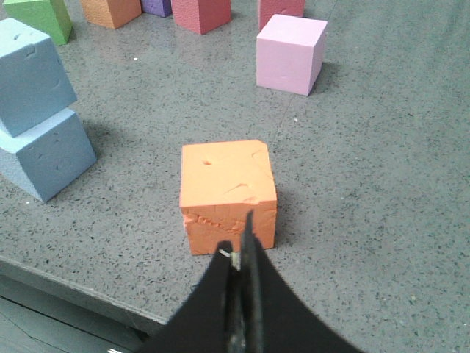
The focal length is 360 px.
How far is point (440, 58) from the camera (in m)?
0.455
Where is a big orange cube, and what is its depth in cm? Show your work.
Pixel: (228, 180)
Edge pixels: (180, 200), (275, 192)
Apparent span = sqrt((275 - 180)^2 + (200 - 192)^2) = 95 px
Physical span: about 6.2 cm
Distance from the camera = focal length * physical span / apparent span = 360 * 6.2 / 95 = 23.5 cm
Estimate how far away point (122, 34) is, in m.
0.525
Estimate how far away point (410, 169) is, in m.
0.326
